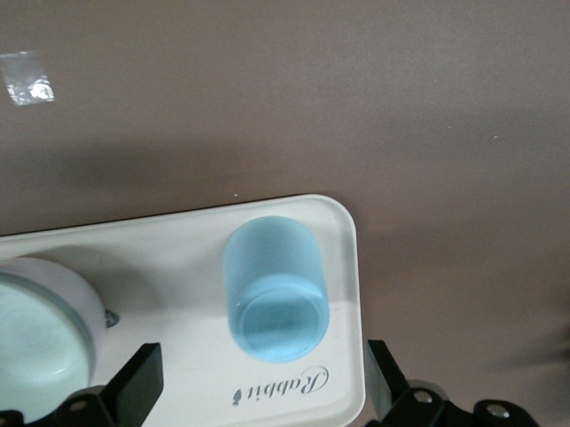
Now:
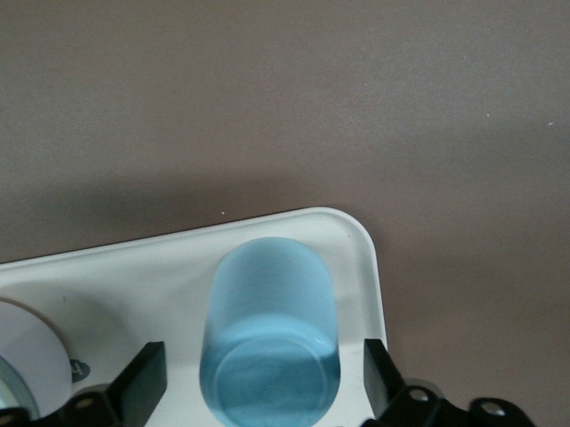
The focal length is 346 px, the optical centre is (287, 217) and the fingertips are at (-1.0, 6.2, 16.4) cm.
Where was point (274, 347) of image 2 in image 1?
[285, 296]
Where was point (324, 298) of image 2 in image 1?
[317, 264]
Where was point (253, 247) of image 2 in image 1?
[261, 224]
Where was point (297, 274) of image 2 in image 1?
[297, 245]
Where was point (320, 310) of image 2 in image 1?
[317, 272]
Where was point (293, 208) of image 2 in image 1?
[292, 194]
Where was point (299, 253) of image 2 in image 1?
[297, 229]
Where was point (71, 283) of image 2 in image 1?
[106, 248]
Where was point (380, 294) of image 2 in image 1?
[357, 264]
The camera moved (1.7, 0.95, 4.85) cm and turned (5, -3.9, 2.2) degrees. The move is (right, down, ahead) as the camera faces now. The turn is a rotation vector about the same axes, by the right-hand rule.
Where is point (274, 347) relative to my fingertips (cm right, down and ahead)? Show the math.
Match in image 1: (285, 296)
Lens distortion: small
Without the rotation = (285, 296) rotated by (-5, 3.9, -2.2) degrees = (313, 328)
Shift in x = 313 - 274 = 39 px
Pixels from centre = 313 - 287 = 26 px
Depth = (focal length * move right - pixels from centre * move ahead) / shift = (346 * 1.7 - 26 * 4.85) / 39 = (588.2 - 126.1) / 39 = 462.1 / 39 = 11.8 cm
Right of the camera = (x - centre x) * depth / focal length = (274 - 287) * 11.8 / 346 = -0.4 cm
Down from the camera = (y - centre y) * depth / focal length = (347 - 217) * 11.8 / 346 = 4.4 cm
Offset = (right, down, depth) - fingertips = (-0.4, 4.4, 11.8) - (-1.0, 6.2, 16.4) = (0.6, -1.8, -4.6) cm
If I closed now, would that point be between the fingertips? no
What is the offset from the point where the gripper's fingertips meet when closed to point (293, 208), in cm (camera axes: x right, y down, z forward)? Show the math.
Match in image 1: (292, 194)
Lens distortion: small
Without the rotation = (292, 194) rotated by (-5, 3.9, -2.2) degrees = (315, 224)
Shift in x = 315 - 293 = 22 px
Pixels from centre = 315 - 287 = 28 px
Depth = (focal length * move right - pixels from centre * move ahead) / shift = (346 * 1.7 - 28 * 4.85) / 22 = (588.2 - 135.8) / 22 = 452.4 / 22 = 20.6 cm
Right of the camera = (x - centre x) * depth / focal length = (293 - 287) * 20.6 / 346 = 0.4 cm
Down from the camera = (y - centre y) * depth / focal length = (208 - 217) * 20.6 / 346 = -0.5 cm
Offset = (right, down, depth) - fingertips = (0.4, -0.5, 20.6) - (-1.0, 6.2, 16.4) = (1.4, -6.7, 4.2) cm
If I closed now, would that point be between the fingertips? no
